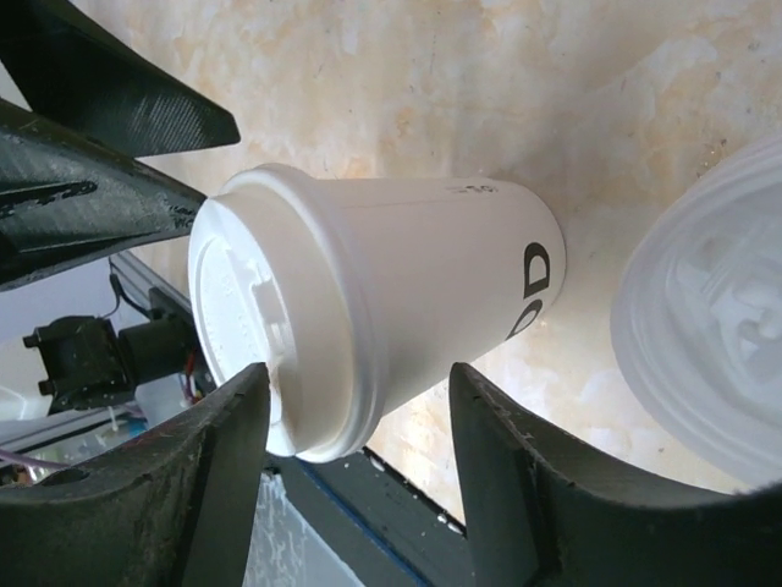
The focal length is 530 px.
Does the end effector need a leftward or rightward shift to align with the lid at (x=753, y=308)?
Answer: right
